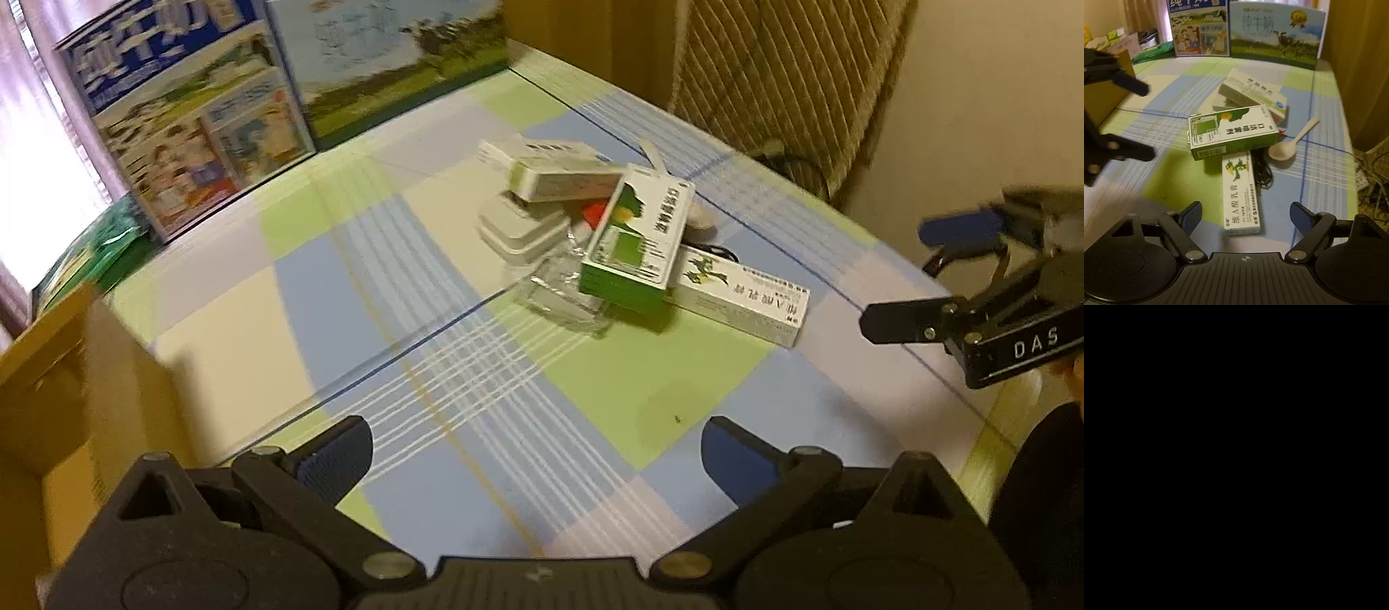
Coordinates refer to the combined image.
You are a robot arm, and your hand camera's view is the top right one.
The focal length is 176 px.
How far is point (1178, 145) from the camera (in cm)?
28.9
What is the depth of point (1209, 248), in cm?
19.0
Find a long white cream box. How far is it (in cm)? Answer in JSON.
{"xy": [1241, 194], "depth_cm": 20.5}
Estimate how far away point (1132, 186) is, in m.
0.238
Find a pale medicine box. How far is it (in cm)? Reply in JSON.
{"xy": [1253, 93], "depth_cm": 28.5}
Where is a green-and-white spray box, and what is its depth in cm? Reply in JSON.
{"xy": [1232, 133], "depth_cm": 22.2}
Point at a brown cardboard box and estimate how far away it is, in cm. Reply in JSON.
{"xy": [1105, 93], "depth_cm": 32.2}
